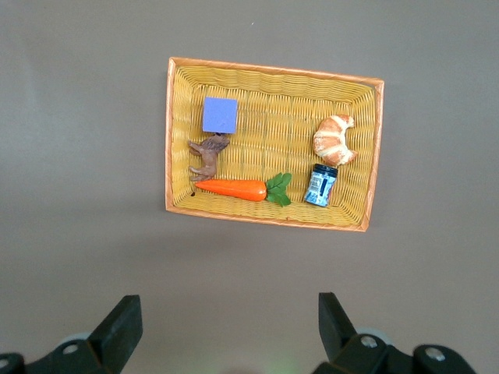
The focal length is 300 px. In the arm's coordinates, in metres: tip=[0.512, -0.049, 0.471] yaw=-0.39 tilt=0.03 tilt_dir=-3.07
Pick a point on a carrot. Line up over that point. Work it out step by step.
Carrot: pixel (252, 190)
Going straight down, the gripper lands at: (249, 189)
Error right in the image ≈ 0.004 m
Error up in the image ≈ -0.002 m
Image right, in the arm's axes = (cos(yaw), sin(yaw)) = (cos(-0.39), sin(-0.39)) = (0.925, -0.380)
Image up, in the arm's axes = (-sin(yaw), cos(yaw)) = (0.380, 0.925)
Move = error right × image right + error up × image up = 0.004 × (0.925, -0.380) + (-0.002) × (0.380, 0.925) = (0.003, -0.003) m
Goal = tip + move = (0.512, -0.049) + (0.003, -0.003) = (0.515, -0.052) m
Distance to move = √(0.003² + (-0.003)²) = 0.004 m
Lined up before moving (within 0.02 m)? 0.004 < 0.02, so yes
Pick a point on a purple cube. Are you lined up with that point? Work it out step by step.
Purple cube: pixel (221, 111)
Going straight down, the gripper lands at: (249, 189)
Error right in the image ≈ -0.050 m
Error up in the image ≈ 0.148 m
Image right, in the arm's axes = (cos(yaw), sin(yaw)) = (cos(-0.39), sin(-0.39)) = (0.925, -0.380)
Image up, in the arm's axes = (-sin(yaw), cos(yaw)) = (0.380, 0.925)
Move = error right × image right + error up × image up = -0.050 × (0.925, -0.380) + 0.148 × (0.380, 0.925) = (0.010, 0.156) m
Goal = tip + move = (0.512, -0.049) + (0.010, 0.156) = (0.522, 0.107) m
Distance to move = √(0.010² + 0.156²) = 0.156 m
Lined up (within 0.02 m)? 0.156 ≥ 0.02, so no
